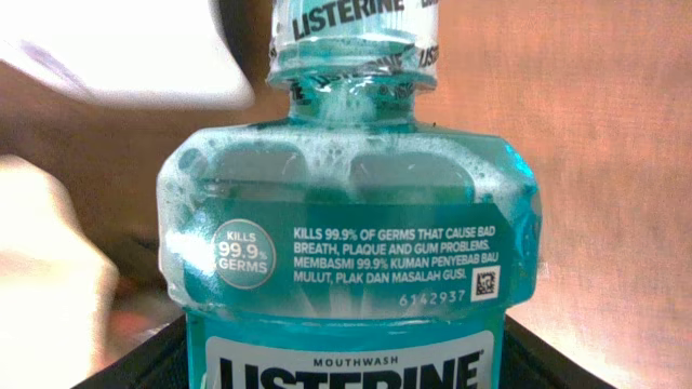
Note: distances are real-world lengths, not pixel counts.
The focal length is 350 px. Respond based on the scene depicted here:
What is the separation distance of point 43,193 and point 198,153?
10.5 cm

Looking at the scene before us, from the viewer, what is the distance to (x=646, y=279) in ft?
0.494

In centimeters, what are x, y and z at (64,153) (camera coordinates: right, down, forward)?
(-13.4, -1.9, 16.7)

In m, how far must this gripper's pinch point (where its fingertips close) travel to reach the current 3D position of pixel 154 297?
0.093

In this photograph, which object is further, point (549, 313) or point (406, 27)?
point (549, 313)

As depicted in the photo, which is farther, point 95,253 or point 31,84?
point 31,84

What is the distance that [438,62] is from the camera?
0.511 feet

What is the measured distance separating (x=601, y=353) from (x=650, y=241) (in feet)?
0.175

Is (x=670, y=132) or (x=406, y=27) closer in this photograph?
(x=406, y=27)

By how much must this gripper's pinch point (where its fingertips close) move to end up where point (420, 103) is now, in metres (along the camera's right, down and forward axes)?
(0.035, -0.075, 0.062)

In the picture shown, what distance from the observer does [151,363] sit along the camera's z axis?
0.203 ft

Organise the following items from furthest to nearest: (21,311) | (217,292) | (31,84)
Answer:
1. (31,84)
2. (21,311)
3. (217,292)

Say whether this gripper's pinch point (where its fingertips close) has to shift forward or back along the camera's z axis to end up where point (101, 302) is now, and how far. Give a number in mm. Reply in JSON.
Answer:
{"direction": "forward", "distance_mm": 46}

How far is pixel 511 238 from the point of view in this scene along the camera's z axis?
0.204 ft

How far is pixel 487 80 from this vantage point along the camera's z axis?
154mm

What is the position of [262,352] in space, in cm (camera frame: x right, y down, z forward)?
(-1.5, 2.9, 6.3)

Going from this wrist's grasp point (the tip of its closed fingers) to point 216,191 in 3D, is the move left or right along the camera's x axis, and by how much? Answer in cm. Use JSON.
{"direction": "left", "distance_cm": 2.1}

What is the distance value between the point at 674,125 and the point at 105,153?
0.256 metres

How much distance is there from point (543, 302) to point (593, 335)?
26 millimetres

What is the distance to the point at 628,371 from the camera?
15.1 centimetres

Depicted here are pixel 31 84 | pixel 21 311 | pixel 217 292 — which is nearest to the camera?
pixel 217 292

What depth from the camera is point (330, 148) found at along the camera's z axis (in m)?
0.061

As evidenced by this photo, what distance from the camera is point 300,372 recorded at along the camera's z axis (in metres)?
0.062

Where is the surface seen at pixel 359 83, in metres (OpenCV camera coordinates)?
(0.003, -0.022, 0.069)

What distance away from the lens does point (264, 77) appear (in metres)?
0.159

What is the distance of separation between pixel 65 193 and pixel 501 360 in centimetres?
19.5

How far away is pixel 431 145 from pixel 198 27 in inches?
3.76
